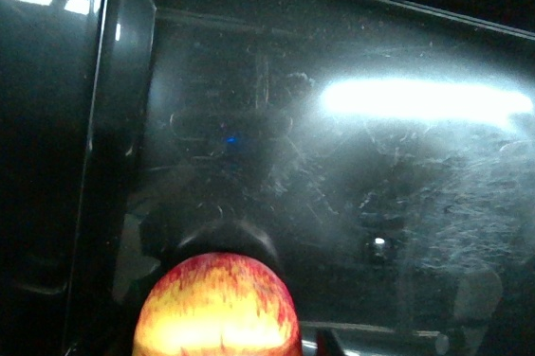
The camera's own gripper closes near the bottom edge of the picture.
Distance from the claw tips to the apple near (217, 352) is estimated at 4.3cm.
